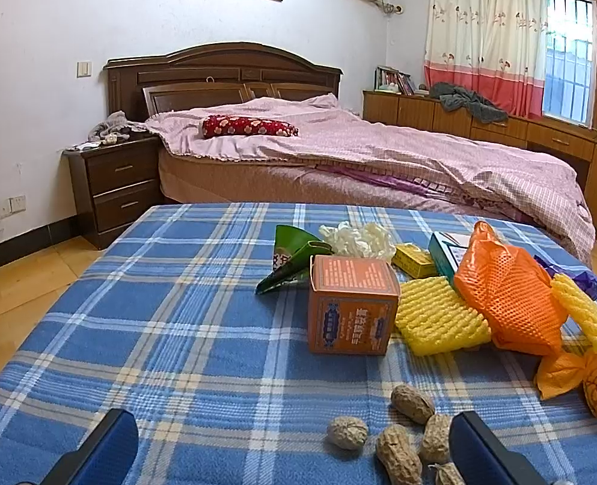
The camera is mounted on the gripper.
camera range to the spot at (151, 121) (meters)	1.87
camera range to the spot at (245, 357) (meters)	0.21
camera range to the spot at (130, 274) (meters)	0.30
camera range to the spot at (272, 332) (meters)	0.23
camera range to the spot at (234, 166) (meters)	1.44
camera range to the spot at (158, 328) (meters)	0.23
